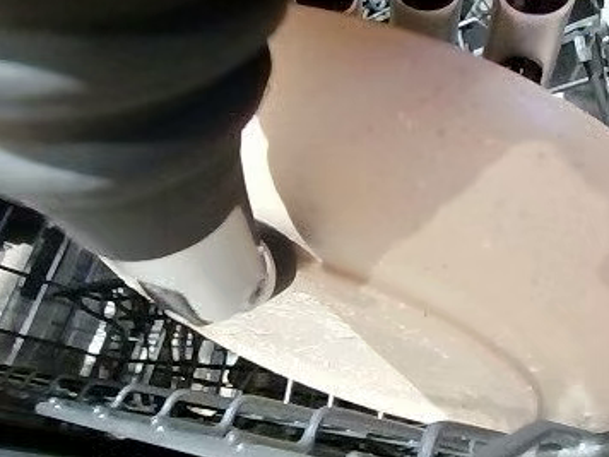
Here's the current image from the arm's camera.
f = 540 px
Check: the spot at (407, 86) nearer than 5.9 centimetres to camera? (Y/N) N
